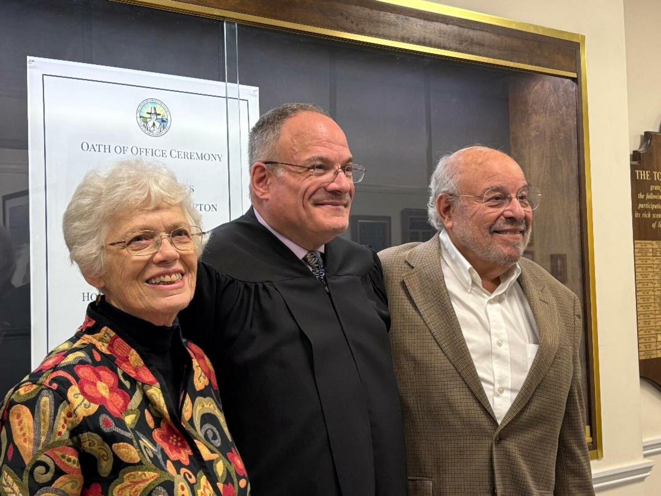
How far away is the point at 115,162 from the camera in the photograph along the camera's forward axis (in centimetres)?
149

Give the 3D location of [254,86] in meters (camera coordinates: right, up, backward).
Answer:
(-0.26, 0.56, -2.49)

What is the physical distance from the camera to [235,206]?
2410 millimetres

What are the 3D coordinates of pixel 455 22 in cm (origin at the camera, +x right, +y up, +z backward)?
(51, 91, -292)

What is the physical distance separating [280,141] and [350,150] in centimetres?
89

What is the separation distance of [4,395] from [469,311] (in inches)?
53.9

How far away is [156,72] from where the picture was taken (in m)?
2.29

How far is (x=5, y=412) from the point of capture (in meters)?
1.21

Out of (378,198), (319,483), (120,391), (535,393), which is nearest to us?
(120,391)

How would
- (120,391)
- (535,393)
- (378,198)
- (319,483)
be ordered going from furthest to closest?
(378,198) → (535,393) → (319,483) → (120,391)

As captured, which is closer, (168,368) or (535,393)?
(168,368)

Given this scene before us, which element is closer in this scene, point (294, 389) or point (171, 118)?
point (294, 389)

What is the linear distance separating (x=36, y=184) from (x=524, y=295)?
1.50 metres

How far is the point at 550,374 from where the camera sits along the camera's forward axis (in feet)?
6.99

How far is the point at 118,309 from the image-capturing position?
1.42m

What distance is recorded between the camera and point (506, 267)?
2.22 m

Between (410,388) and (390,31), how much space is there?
140 cm

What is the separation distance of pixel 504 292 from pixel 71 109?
1414 millimetres

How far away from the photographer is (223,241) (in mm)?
1859

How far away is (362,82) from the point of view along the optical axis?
2791mm

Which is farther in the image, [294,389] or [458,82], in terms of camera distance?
[458,82]

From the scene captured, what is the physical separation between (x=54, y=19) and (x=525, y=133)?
2.05 metres

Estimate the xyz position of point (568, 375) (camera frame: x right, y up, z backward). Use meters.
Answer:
(0.72, -0.38, -2.18)
